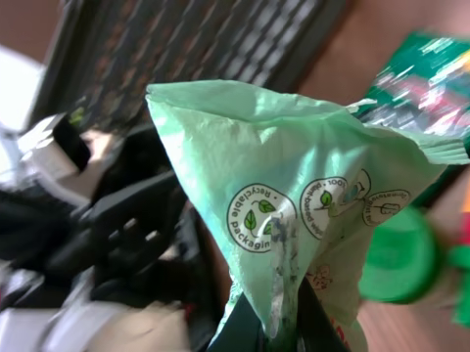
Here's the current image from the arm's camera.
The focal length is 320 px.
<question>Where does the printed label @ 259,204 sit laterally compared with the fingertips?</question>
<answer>0.5 cm to the left</answer>
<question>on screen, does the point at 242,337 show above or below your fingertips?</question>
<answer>below</answer>
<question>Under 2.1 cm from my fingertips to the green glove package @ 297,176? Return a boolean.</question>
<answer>false</answer>
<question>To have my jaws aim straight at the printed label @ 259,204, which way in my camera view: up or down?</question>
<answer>up</answer>
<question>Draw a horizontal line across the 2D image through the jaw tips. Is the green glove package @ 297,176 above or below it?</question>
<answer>above</answer>
